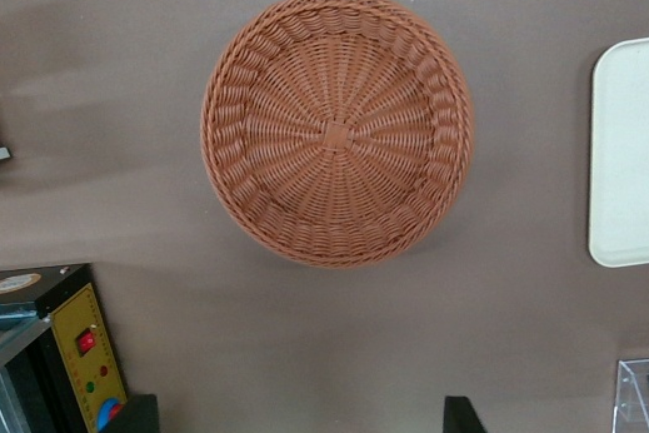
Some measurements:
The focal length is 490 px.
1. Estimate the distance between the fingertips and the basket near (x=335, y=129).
Roughly 44.0 centimeters
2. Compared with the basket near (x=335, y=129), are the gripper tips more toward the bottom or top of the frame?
Bottom
